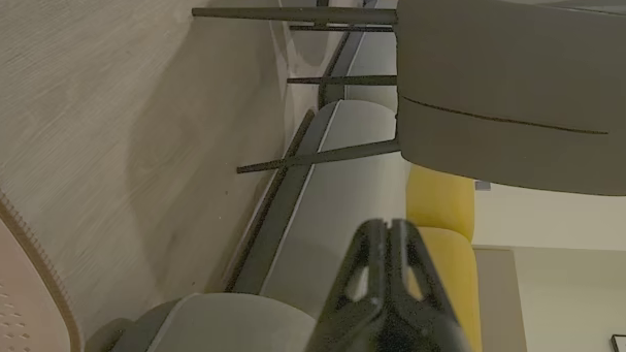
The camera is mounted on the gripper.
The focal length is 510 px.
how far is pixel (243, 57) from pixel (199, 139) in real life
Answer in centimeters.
30.1 cm
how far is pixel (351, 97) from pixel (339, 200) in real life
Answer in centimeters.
65.7 cm
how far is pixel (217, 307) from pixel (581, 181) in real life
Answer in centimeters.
73.7 cm
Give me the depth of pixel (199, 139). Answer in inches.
42.4 in
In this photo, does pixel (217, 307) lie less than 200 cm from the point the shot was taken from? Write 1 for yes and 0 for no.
1
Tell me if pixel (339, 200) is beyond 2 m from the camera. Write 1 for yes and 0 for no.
0
